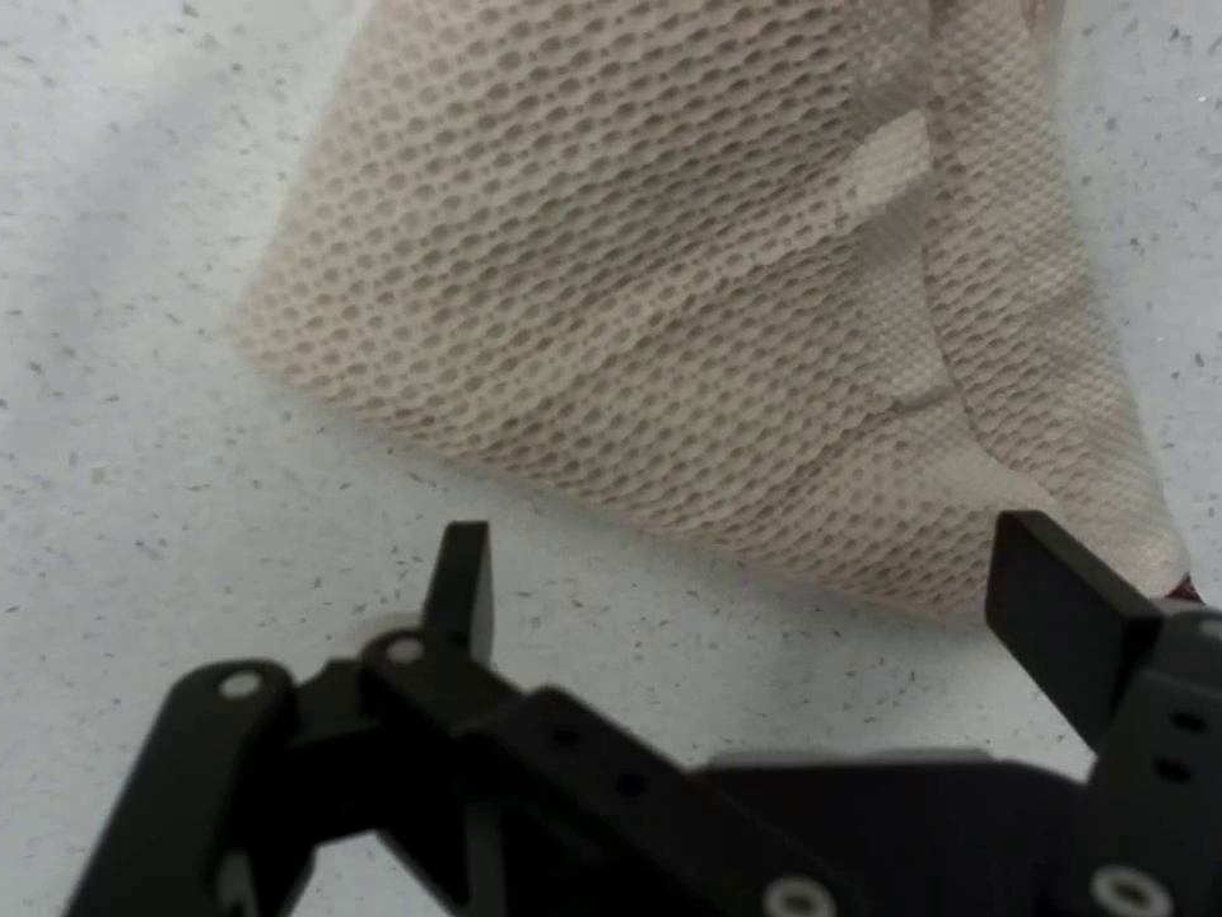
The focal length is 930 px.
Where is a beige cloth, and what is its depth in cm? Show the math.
Position in the image: (675, 269)
Edges: (242, 308), (1090, 308)
Span in pixels = 1090 - 242 = 848 px
Physical span ≈ 19.5 cm
Depth = focal length * physical span / span in pixels = 930 * 19.5 / 848 = 21.4 cm
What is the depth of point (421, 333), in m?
0.189
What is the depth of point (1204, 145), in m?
0.212
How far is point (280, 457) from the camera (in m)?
0.236
